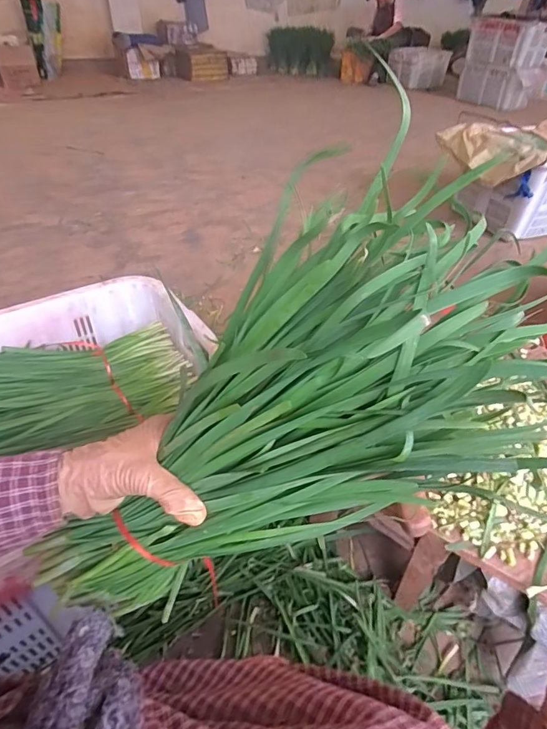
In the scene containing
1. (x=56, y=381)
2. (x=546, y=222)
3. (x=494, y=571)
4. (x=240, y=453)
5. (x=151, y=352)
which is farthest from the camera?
(x=546, y=222)

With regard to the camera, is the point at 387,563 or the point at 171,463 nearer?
the point at 171,463

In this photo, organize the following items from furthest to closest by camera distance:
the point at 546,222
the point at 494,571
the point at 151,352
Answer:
the point at 546,222 → the point at 151,352 → the point at 494,571

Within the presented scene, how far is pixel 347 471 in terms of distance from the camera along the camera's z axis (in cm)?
30.0

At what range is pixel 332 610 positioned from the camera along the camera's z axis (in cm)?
78.1

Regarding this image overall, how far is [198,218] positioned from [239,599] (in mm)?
1673

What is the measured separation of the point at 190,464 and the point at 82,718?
0.580 ft

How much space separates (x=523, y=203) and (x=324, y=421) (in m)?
2.039

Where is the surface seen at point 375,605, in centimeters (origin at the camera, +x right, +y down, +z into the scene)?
(17.8, 41.8, 79.4)

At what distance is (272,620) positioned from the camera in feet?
2.570

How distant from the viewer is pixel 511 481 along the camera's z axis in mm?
490

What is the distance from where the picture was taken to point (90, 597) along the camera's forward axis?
1.341 ft

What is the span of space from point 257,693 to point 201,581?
0.407m

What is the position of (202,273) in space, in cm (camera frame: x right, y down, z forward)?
(-28.3, -36.8, 176.4)

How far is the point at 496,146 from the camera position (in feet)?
6.016

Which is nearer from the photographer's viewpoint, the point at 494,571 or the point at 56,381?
the point at 494,571

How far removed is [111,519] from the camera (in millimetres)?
386

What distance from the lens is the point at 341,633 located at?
29.79 inches

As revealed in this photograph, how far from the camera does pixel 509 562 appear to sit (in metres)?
0.451

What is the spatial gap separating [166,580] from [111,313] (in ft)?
2.064

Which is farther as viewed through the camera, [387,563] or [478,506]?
[387,563]

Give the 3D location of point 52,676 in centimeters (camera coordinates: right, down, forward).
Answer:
(-15.9, 22.4, 34.0)

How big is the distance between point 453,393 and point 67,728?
1.071 ft
